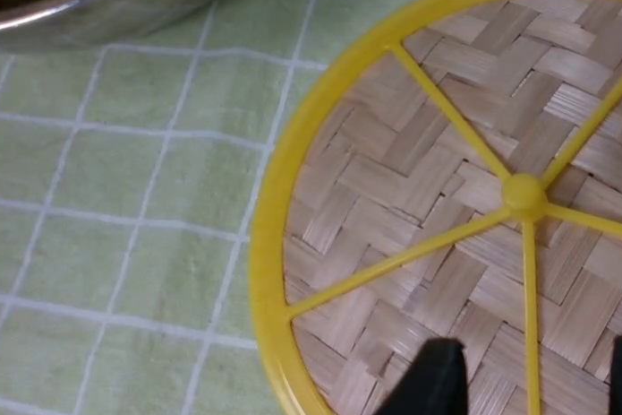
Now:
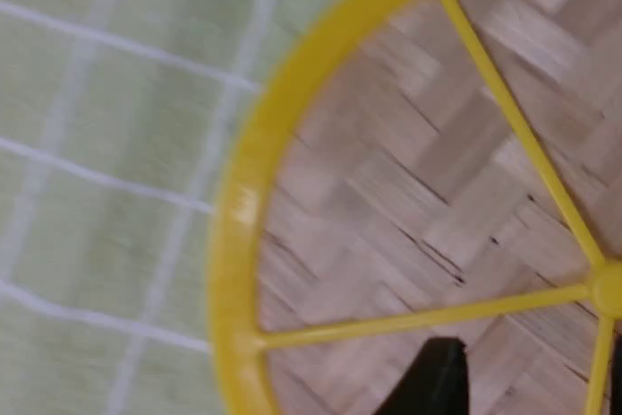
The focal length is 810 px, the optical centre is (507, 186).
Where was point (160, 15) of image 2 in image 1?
[215, 113]
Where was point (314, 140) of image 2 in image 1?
[316, 161]
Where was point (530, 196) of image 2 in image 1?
[465, 159]
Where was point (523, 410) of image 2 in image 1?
[479, 317]
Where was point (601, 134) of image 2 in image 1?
[513, 110]
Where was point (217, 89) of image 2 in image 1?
[256, 156]
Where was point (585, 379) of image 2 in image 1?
[521, 283]
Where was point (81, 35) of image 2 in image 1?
[164, 136]
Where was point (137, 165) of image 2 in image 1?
[201, 213]
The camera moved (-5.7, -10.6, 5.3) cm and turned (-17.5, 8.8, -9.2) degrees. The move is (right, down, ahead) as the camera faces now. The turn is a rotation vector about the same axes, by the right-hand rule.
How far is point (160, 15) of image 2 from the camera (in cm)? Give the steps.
In image 1: (215, 113)
Lens distortion: small
Without the rotation = (215, 113) rotated by (17.5, -8.8, 9.2) degrees = (69, -235)
Disparity in y = -235 - 15 = -250 px
Pixels from centre = -235 - 186 = -421 px
Depth = (focal length × move down - pixels from centre × move ahead) / disparity = (810 × (-10.6) - (-421) × 5.3) / (-250) = (-8586 - (-2231.3)) / (-250) = -6354.7 / (-250) = 25.4 cm
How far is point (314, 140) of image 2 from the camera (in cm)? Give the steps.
In image 1: (316, 161)
Lens distortion: small
Without the rotation = (316, 161) rotated by (17.5, -8.8, 9.2) degrees = (189, -151)
Disparity in y = -151 - 140 = -291 px
Pixels from centre = -151 - 186 = -337 px
Depth = (focal length × move down - pixels from centre × move ahead) / disparity = (810 × (-10.6) - (-337) × 5.3) / (-291) = (-8586 - (-1786.1)) / (-291) = -6799.9 / (-291) = 23.4 cm
